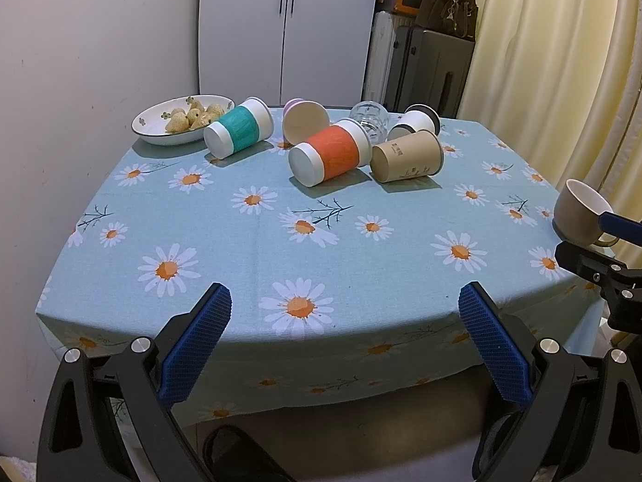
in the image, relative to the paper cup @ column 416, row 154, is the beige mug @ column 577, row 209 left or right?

Right

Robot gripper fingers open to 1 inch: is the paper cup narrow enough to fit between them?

No

